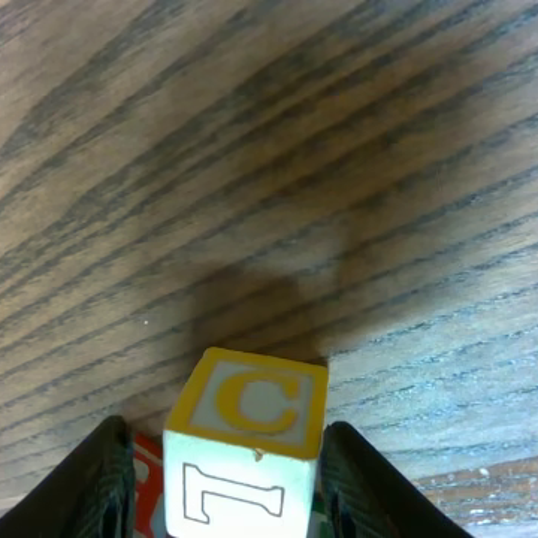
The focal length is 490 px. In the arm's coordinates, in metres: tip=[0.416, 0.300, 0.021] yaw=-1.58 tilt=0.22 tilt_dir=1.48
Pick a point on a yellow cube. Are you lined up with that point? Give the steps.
Yellow cube: pixel (245, 420)
Where the gripper would land: (238, 444)
Gap right in the picture ≈ 0.002 m
Gap up in the picture ≈ 0.005 m
Picture right, in the arm's axes = (cos(yaw), sin(yaw)) = (cos(-1.58), sin(-1.58)) = (-0.009, -1.000)
Picture up, in the arm's axes = (-sin(yaw), cos(yaw)) = (1.000, -0.009)
Move = gap right × picture right + gap up × picture up = 0.002 × (-0.009, -1.000) + 0.005 × (1.000, -0.009) = (0.005, -0.002) m
Goal = tip + move = (0.416, 0.300) + (0.005, -0.002) = (0.421, 0.298) m
Length of the move = √(0.005² + (-0.002)²) = 0.005 m
Lined up (within 0.02 m)? 0.005 < 0.02, so yes
